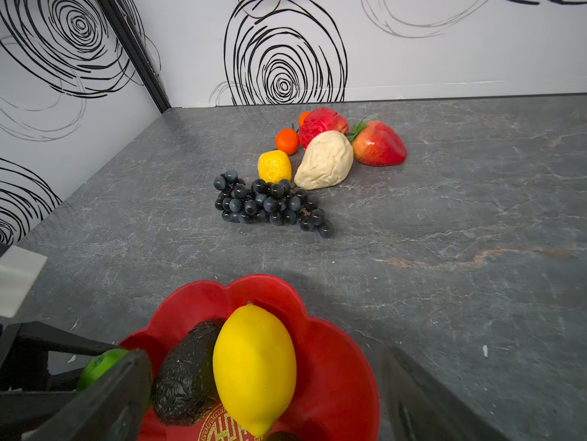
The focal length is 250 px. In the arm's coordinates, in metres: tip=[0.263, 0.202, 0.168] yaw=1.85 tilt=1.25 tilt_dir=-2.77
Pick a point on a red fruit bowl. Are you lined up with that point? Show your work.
Red fruit bowl: pixel (333, 409)
Spot straight below the gripper: (316, 422)
Error right in the picture: about 0.016 m
Error up in the picture: about 0.006 m
Picture right, in the arm's axes = (cos(yaw), sin(yaw)) = (cos(1.85), sin(1.85)) = (-0.276, 0.961)
Picture up, in the arm's axes = (-sin(yaw), cos(yaw)) = (-0.961, -0.276)
Move = error right * picture right + error up * picture up = 0.016 * (-0.276, 0.961) + 0.006 * (-0.961, -0.276) = (-0.010, 0.014) m
Goal = tip + move = (0.263, 0.202) + (-0.010, 0.014) = (0.253, 0.216) m
Length of the move = sqrt((-0.010)^2 + 0.014^2) = 0.017 m
Lined up (within 0.02 m)? 0.017 < 0.02, so yes
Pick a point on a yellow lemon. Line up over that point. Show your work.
Yellow lemon: pixel (252, 354)
Spot straight below the gripper: (316, 422)
Error right in the picture: about -0.035 m
Error up in the picture: about 0.033 m
Picture right, in the arm's axes = (cos(yaw), sin(yaw)) = (cos(1.85), sin(1.85)) = (-0.276, 0.961)
Picture up, in the arm's axes = (-sin(yaw), cos(yaw)) = (-0.961, -0.276)
Move = error right * picture right + error up * picture up = -0.035 * (-0.276, 0.961) + 0.033 * (-0.961, -0.276) = (-0.022, -0.043) m
Goal = tip + move = (0.263, 0.202) + (-0.022, -0.043) = (0.241, 0.159) m
Length of the move = sqrt((-0.022)^2 + (-0.043)^2) = 0.048 m
Lined up already (within 0.02 m)? 0.048 >= 0.02, so no
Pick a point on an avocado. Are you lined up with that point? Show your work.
Avocado: pixel (184, 391)
Spot straight below the gripper: (316, 422)
Error right in the picture: about -0.095 m
Error up in the picture: about 0.016 m
Picture right, in the arm's axes = (cos(yaw), sin(yaw)) = (cos(1.85), sin(1.85)) = (-0.276, 0.961)
Picture up, in the arm's axes = (-sin(yaw), cos(yaw)) = (-0.961, -0.276)
Move = error right * picture right + error up * picture up = -0.095 * (-0.276, 0.961) + 0.016 * (-0.961, -0.276) = (0.011, -0.096) m
Goal = tip + move = (0.263, 0.202) + (0.011, -0.096) = (0.274, 0.106) m
Length of the move = sqrt(0.011^2 + (-0.096)^2) = 0.097 m
Lined up (within 0.02 m)? 0.097 >= 0.02, so no
